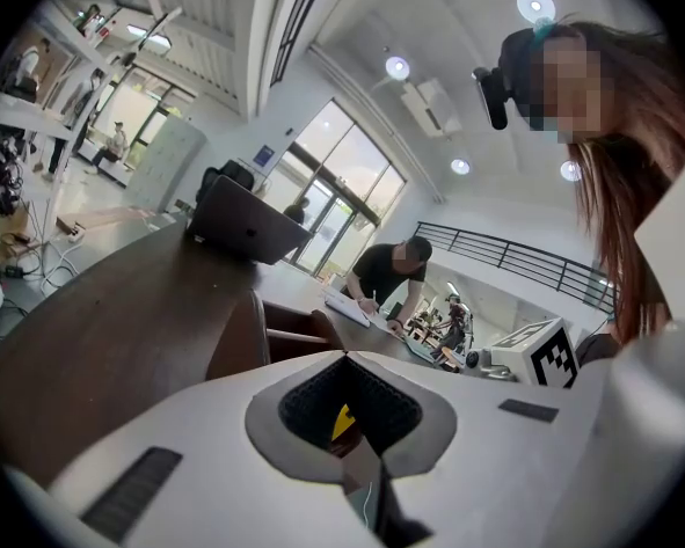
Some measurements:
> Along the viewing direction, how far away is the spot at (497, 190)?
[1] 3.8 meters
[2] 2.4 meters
1
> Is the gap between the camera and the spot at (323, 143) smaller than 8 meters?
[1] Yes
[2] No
1
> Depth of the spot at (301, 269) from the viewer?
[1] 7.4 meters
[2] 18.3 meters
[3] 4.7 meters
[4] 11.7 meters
3
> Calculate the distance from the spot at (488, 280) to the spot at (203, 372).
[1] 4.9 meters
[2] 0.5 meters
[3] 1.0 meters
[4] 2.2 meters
1
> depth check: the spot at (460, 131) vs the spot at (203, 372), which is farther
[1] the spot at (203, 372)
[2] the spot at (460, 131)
2
